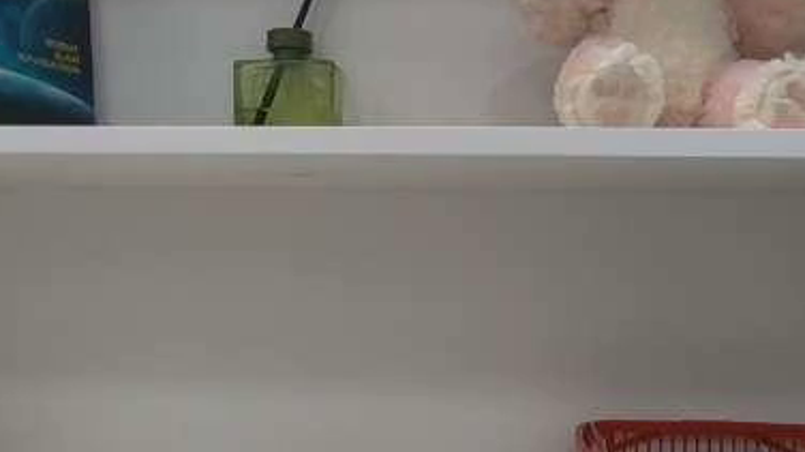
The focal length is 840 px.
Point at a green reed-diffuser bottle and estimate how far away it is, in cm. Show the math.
Location: (294, 88)
Opposite edges: (234, 77), (341, 77)
Size in pixels = 341 − 234 = 107 px
Actual size ≈ 9.4 cm
Depth = focal length × actual size ÷ size in pixels = 840 × 9.4 ÷ 107 = 73.8 cm
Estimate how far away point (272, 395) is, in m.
0.777
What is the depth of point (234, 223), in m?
0.769
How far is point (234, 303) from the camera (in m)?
0.774
